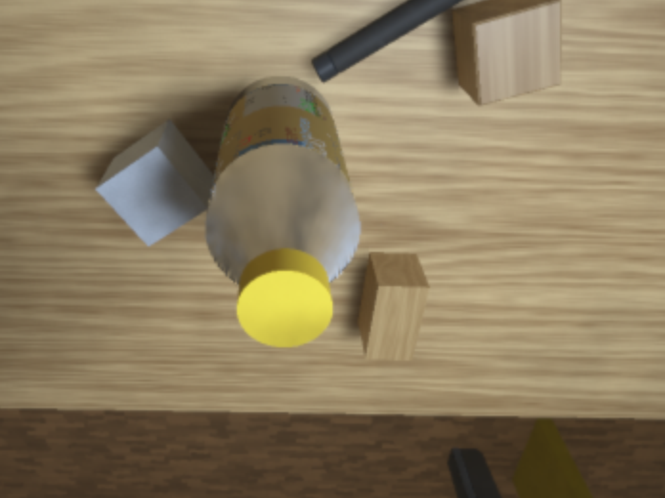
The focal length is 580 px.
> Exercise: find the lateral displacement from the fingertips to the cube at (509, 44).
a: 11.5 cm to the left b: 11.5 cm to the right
b
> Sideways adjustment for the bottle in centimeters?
1.5 cm to the right.
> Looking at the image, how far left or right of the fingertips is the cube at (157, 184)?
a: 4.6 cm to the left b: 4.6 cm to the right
a
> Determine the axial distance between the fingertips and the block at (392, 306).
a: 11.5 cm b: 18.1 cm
b
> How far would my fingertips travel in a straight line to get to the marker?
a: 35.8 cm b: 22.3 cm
b
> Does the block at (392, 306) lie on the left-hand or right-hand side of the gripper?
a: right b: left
a
